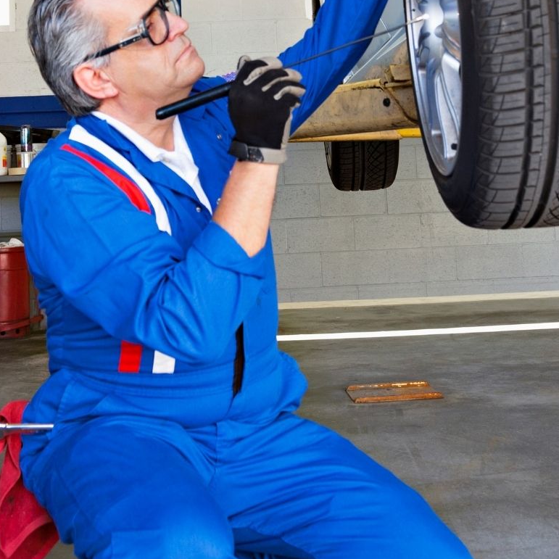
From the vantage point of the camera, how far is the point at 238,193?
1.02 m

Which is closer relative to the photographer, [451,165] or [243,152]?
[243,152]

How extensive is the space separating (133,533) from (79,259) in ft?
1.10

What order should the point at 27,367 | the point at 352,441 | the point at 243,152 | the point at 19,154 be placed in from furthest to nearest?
the point at 19,154 > the point at 27,367 > the point at 352,441 > the point at 243,152

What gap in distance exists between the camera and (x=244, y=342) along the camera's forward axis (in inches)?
46.0

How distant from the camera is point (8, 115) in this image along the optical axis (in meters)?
5.56

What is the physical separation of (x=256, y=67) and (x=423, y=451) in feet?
4.81

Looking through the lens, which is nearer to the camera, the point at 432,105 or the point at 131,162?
the point at 131,162

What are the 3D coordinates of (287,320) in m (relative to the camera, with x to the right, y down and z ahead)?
(0.04, 0.24, 5.10)

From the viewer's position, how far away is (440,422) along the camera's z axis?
2577 mm

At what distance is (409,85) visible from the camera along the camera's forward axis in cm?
179

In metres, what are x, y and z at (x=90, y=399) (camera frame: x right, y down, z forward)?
(-0.25, 0.16, 1.14)

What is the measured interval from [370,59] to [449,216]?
366 cm

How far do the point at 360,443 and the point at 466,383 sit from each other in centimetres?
88

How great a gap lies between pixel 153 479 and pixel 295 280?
4.79m

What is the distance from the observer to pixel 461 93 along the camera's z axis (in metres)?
1.22

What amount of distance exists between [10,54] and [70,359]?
494 centimetres

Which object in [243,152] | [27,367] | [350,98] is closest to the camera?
[243,152]

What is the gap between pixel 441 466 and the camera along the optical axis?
7.06 feet

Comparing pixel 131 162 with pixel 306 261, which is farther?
pixel 306 261

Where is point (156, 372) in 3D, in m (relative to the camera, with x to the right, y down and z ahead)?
(-0.16, 0.12, 1.10)

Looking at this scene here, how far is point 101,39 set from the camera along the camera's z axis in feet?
3.88

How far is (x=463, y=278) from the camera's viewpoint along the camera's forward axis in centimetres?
586
